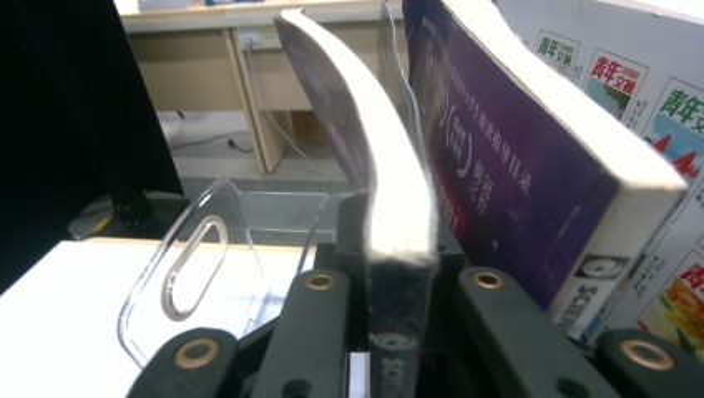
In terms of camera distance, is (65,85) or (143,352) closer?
(143,352)

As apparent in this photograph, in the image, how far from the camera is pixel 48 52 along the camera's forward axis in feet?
3.564

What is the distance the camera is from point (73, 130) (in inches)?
48.55

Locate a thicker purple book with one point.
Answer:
(532, 181)

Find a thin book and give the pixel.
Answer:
[391, 206]

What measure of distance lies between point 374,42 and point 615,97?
4.353 feet

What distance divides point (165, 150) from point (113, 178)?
24.2 cm

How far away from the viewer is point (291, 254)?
410 mm

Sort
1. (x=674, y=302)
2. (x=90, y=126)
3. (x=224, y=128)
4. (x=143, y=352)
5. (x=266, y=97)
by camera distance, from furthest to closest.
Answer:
(x=224, y=128) > (x=266, y=97) > (x=90, y=126) > (x=143, y=352) > (x=674, y=302)

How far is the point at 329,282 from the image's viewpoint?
0.071 meters

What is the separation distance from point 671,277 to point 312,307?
4.30 inches

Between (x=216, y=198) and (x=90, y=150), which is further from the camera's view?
(x=90, y=150)

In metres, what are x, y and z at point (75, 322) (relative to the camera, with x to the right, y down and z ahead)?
(-0.273, 0.122, 0.354)

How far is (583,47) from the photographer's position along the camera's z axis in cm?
13.0

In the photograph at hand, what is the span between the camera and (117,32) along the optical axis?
1.063 meters

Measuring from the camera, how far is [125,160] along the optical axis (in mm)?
1333

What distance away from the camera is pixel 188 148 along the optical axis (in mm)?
2054

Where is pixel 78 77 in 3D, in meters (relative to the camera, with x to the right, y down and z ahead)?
(-0.873, -0.393, 1.146)

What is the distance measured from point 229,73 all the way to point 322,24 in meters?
0.453
